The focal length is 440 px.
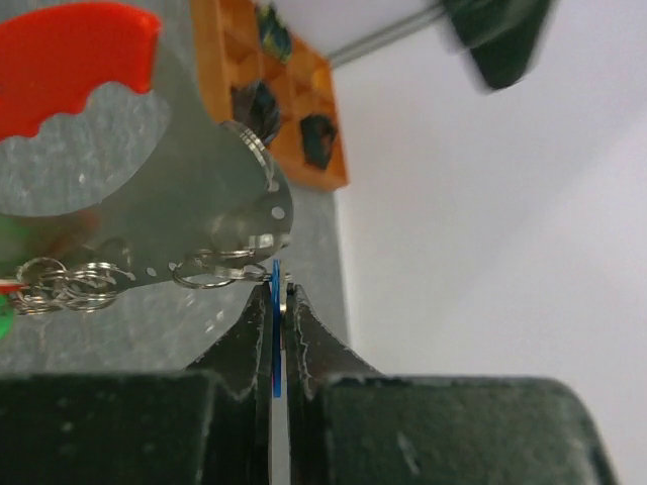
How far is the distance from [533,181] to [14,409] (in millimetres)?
810

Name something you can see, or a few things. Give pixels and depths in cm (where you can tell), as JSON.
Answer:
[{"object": "thin blue key", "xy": [275, 323], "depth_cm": 10.9}, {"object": "flat metal plate", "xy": [193, 192]}, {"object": "small ring", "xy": [208, 271]}]

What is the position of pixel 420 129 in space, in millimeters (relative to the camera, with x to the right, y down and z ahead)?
(182, -215, 853)

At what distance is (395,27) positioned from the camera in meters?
0.880

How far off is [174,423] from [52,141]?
0.437 m

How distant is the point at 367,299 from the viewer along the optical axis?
0.849 m

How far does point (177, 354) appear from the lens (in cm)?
46.2

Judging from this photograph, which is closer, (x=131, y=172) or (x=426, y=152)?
(x=131, y=172)

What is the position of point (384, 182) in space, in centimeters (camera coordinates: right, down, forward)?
(11.8, -11.7, 87.0)

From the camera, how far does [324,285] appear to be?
77.9 centimetres

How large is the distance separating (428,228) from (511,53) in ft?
2.288

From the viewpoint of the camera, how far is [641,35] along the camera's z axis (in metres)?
0.706

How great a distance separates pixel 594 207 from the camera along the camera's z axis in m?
0.698

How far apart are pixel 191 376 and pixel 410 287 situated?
2.624 feet

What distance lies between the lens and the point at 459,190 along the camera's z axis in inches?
31.44

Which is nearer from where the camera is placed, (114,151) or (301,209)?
(114,151)

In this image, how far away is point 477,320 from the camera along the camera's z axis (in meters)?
0.751
